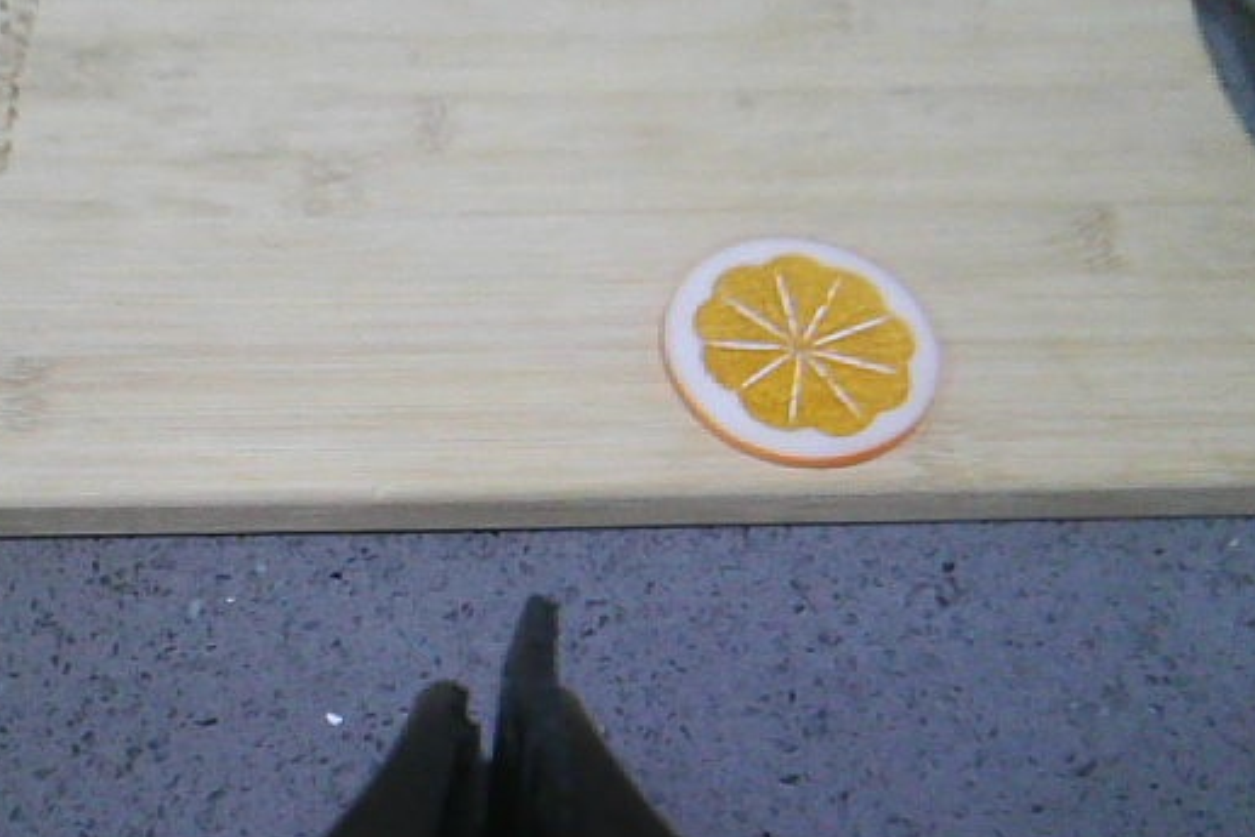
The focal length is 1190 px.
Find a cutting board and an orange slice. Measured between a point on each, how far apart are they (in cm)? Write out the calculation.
Cutting board: at (229, 253), depth ≈ 27.0 cm
Orange slice: at (802, 352), depth ≈ 25.3 cm
Difference across the image ≈ 12.8 cm
Depth difference = 27.0 − 25.3 = 1.7 cm
Straight-line distance = √(difference across the image² + depth difference²) = √(12.8² + 1.7²) = 12.9 cm
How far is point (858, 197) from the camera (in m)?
0.279
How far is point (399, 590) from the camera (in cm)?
24.8
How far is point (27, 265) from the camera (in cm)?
26.8
